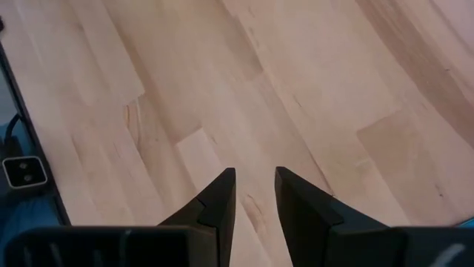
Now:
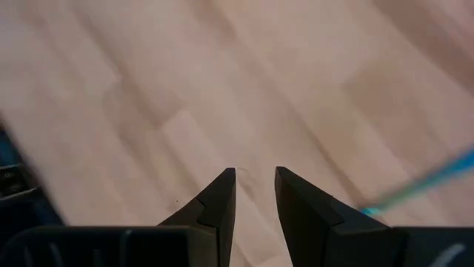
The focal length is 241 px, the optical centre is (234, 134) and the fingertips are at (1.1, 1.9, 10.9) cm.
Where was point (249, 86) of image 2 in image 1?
[266, 117]
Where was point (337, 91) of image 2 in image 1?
[350, 136]
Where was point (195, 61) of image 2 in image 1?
[219, 86]
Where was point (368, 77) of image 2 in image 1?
[381, 127]
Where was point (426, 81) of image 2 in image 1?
[437, 137]
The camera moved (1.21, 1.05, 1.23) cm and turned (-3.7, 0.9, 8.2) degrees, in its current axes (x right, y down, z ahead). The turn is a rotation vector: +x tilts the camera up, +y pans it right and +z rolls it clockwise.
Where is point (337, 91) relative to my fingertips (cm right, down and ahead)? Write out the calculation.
In image 1: (350, 136)
Lens distortion: small
With the camera's turn undone = (350, 136) rotated by (3.7, -0.9, -8.2) degrees = (344, 104)
Shift in y = 104 - 91 = 13 px
Pixels from centre = 104 - 134 = -30 px
Depth = (focal length * move down - pixels from centre * move ahead) / shift = (241 * 1.05 - (-30) * 1.23) / 13 = (253.05 - (-36.9)) / 13 = 289.95 / 13 = 22.3 cm
Right of the camera = (x - centre x) * depth / focal length = (337 - 234) * 22.3 / 241 = 9.5 cm
Down from the camera = (y - centre y) * depth / focal length = (91 - 134) * 22.3 / 241 = -4.0 cm
Offset = (right, down, depth) - fingertips = (9.5, -4.0, 22.3) - (1.1, 1.9, 10.9) = (8.4, -5.9, 11.4) cm
Between the fingers? no
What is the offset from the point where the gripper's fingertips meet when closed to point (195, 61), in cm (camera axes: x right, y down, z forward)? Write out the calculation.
In image 1: (219, 86)
Lens distortion: small
With the camera's turn undone = (219, 86) rotated by (3.7, -0.9, -8.2) degrees = (207, 73)
Shift in x = 207 - 195 = 12 px
Pixels from centre = 207 - 234 = -27 px
Depth = (focal length * move right - pixels from centre * move ahead) / shift = (241 * 1.21 - (-27) * 1.23) / 12 = (291.61 - (-33.21)) / 12 = 324.82 / 12 = 27.1 cm
Right of the camera = (x - centre x) * depth / focal length = (195 - 234) * 27.1 / 241 = -4.4 cm
Down from the camera = (y - centre y) * depth / focal length = (61 - 134) * 27.1 / 241 = -8.2 cm
Offset = (right, down, depth) - fingertips = (-4.4, -8.2, 27.1) - (1.1, 1.9, 10.9) = (-5.5, -10.1, 16.2) cm
Between the fingers? no
